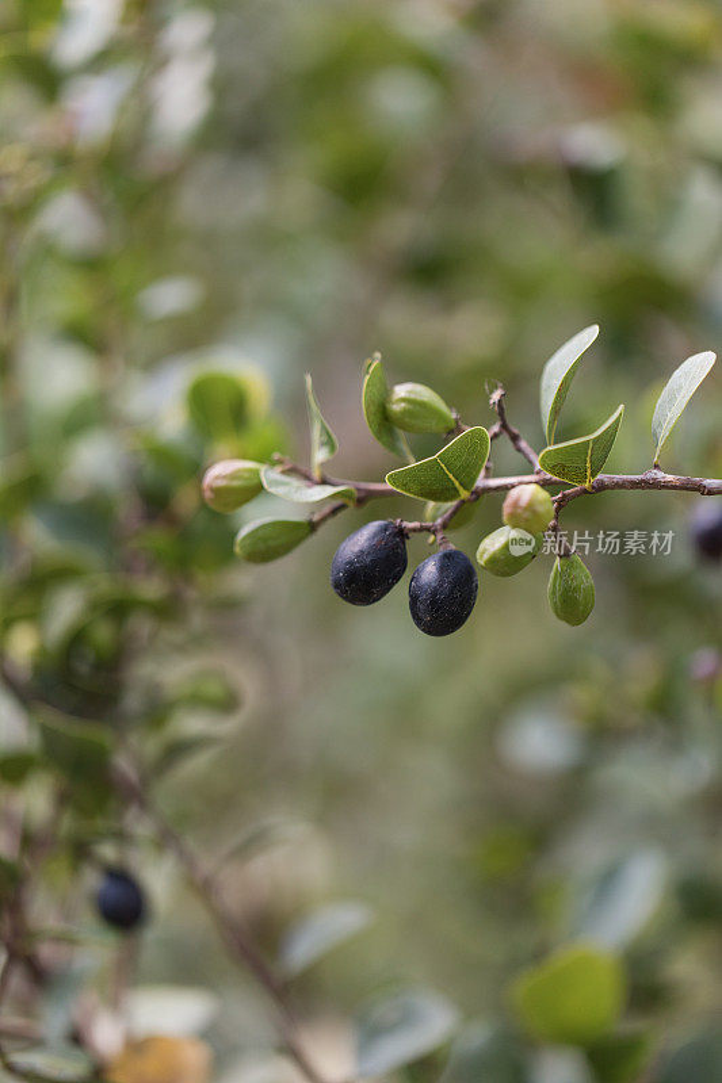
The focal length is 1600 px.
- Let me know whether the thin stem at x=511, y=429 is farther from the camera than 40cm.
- No.
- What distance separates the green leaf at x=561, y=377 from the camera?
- 23.1cm.
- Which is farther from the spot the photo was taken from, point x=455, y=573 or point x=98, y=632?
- Point x=98, y=632.
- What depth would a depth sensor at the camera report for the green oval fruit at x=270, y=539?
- 24.7cm.
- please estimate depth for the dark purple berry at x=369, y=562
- 23.3cm.
